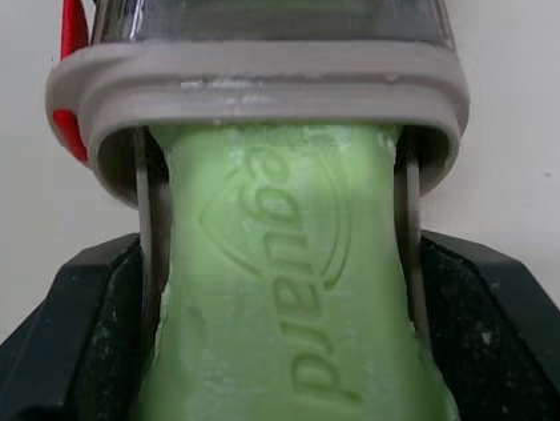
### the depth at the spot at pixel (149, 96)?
The camera is 7.6cm from the spot at pixel (149, 96).

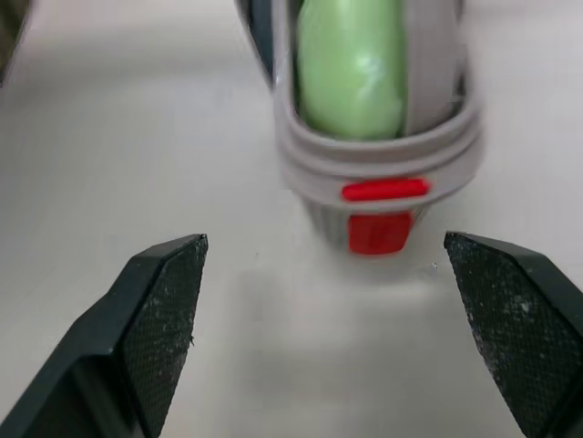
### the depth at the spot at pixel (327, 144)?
The camera is 8.9cm from the spot at pixel (327, 144).

